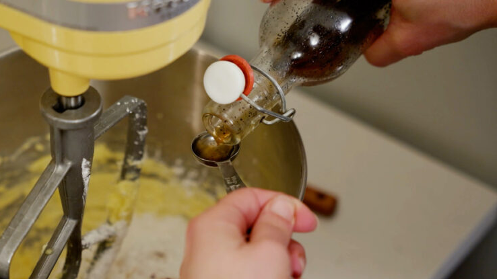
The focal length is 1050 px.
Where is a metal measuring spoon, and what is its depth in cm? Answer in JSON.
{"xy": [217, 158], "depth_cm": 59.7}
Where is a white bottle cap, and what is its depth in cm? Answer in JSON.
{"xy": [224, 82], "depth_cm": 51.8}
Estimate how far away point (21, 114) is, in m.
0.680
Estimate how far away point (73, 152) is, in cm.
53.0
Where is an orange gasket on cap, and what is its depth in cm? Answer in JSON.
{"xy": [244, 70], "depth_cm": 52.1}
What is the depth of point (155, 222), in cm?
73.5
